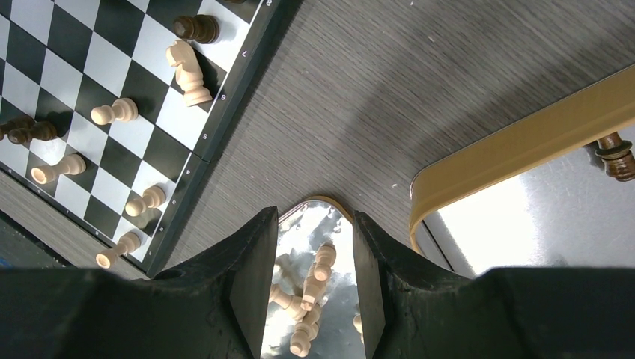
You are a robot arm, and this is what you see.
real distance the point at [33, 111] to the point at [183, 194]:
139 mm
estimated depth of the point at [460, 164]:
178 mm
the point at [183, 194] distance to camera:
245 mm
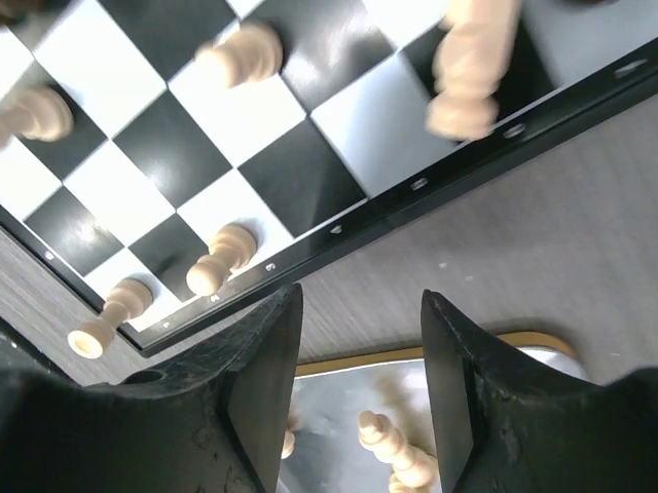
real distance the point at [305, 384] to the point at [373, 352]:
41 mm
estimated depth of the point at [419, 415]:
213 mm
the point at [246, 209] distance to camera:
159 mm
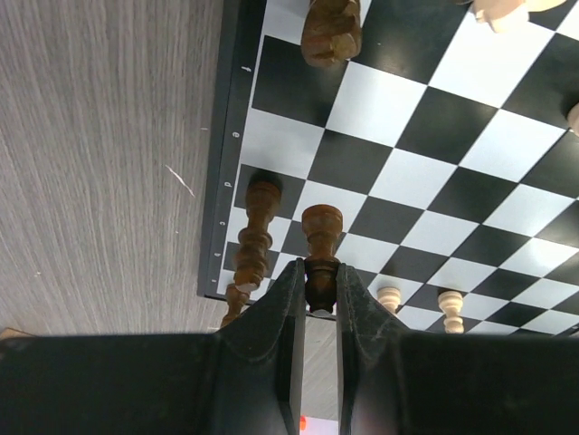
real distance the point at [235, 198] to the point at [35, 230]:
160 mm
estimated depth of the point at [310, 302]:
136 mm
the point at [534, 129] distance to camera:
153 mm
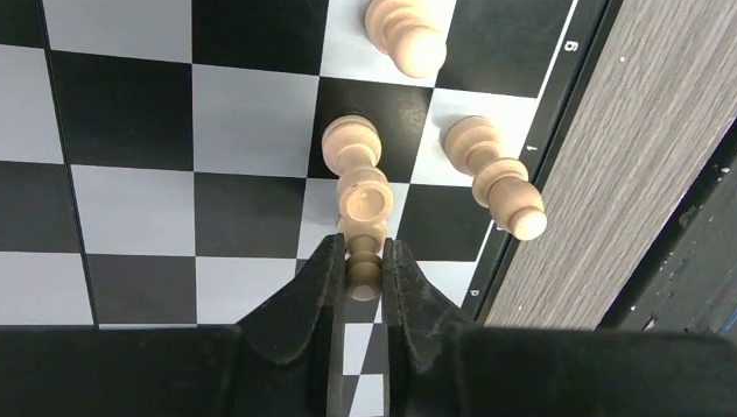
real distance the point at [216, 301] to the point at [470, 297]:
92 mm
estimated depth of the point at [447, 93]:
139 mm
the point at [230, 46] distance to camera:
121 mm
